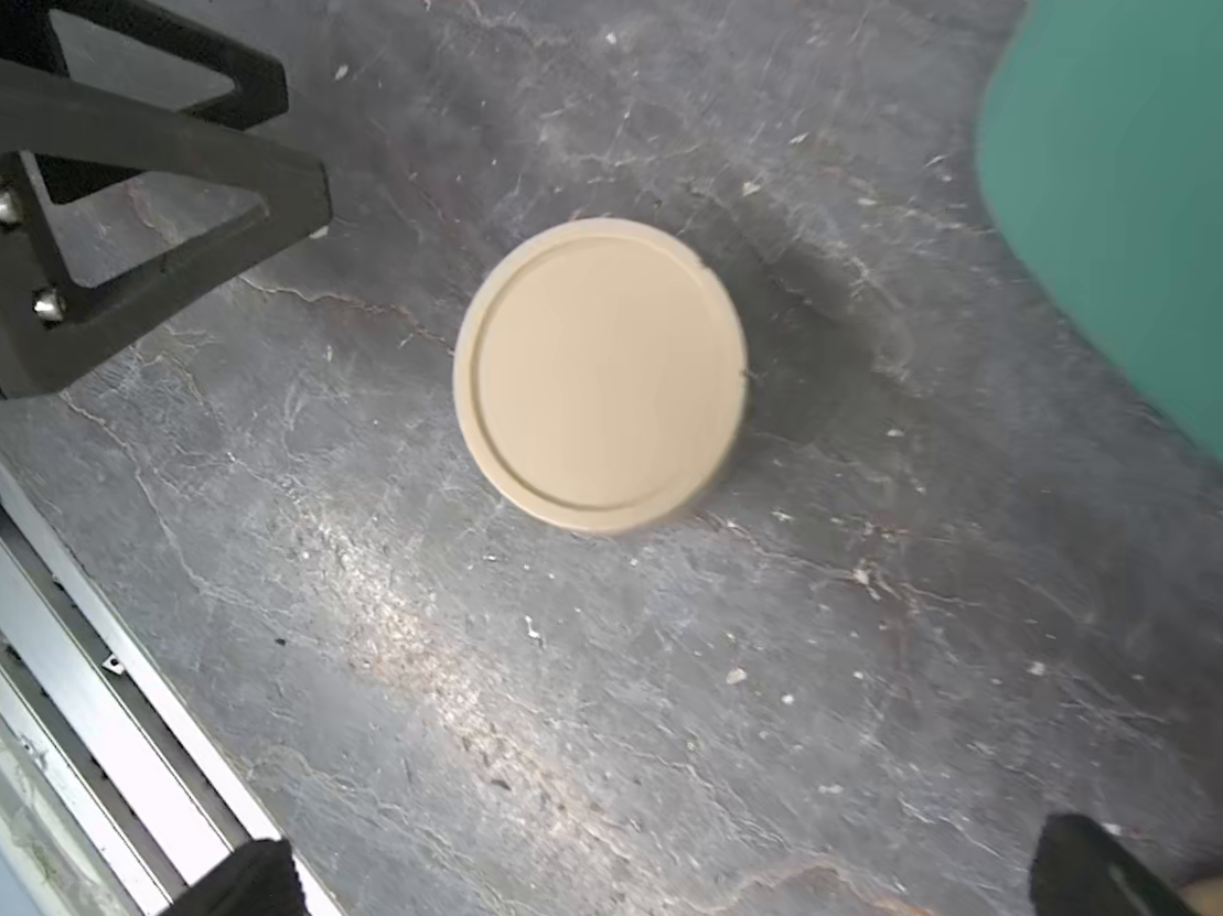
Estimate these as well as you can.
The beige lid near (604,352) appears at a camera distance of 19.9 centimeters.
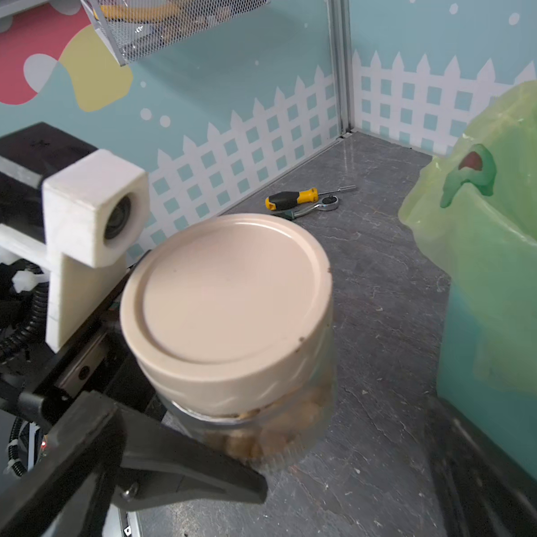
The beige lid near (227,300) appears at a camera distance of 11.2 centimeters.
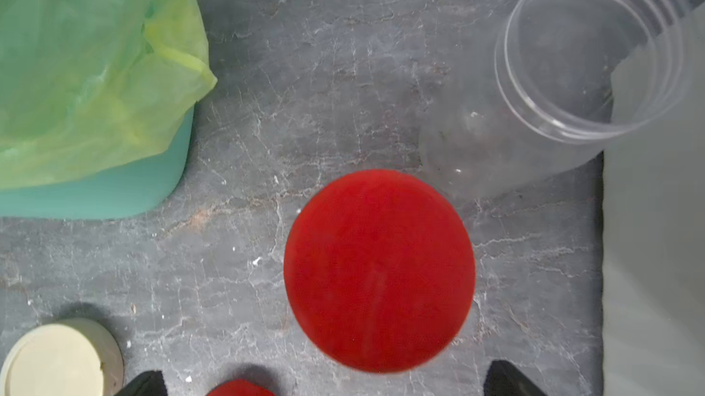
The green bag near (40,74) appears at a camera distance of 10.0 centimeters.
